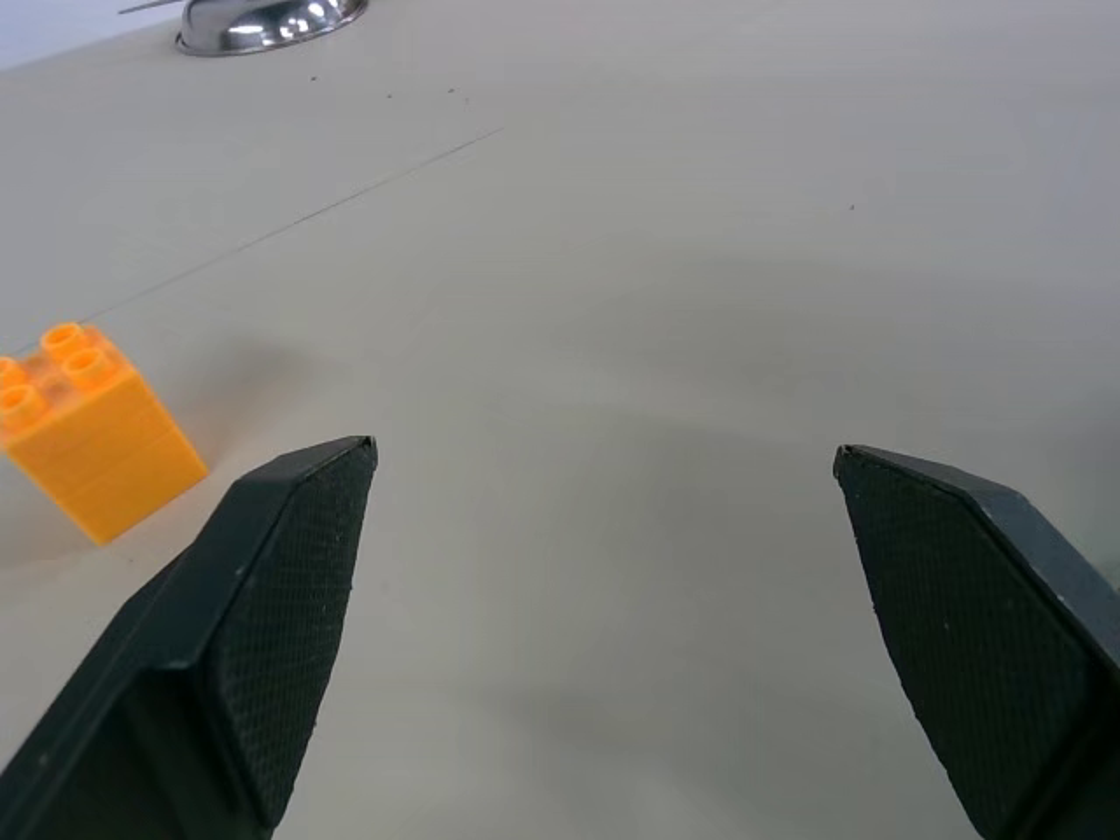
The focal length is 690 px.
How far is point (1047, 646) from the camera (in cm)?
6.1
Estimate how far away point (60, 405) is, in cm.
16.3
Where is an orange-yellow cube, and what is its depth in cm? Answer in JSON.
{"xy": [93, 431], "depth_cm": 16.7}
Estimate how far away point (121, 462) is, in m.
0.175
